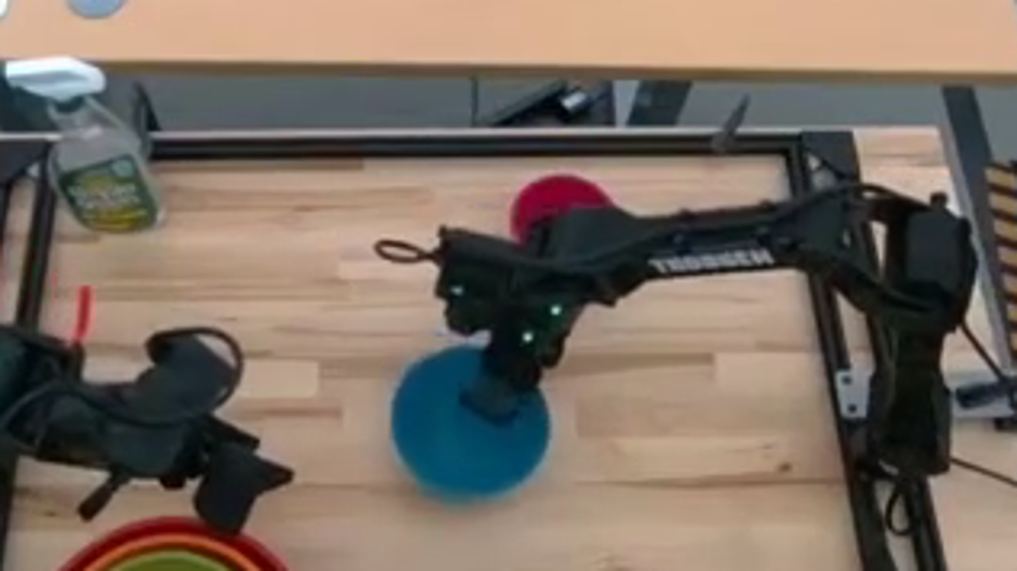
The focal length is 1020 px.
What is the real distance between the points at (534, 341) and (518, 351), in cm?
3.1
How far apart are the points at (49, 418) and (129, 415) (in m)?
0.061
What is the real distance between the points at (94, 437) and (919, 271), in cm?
56.1
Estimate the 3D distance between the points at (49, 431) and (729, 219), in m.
0.498
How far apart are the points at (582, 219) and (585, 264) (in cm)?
4.2
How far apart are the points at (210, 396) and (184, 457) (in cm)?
5.0
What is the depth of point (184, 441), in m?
0.768
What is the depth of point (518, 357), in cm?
95.4
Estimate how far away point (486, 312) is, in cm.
93.8
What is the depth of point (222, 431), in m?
0.856
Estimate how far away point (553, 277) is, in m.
0.803
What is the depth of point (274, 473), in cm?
81.0
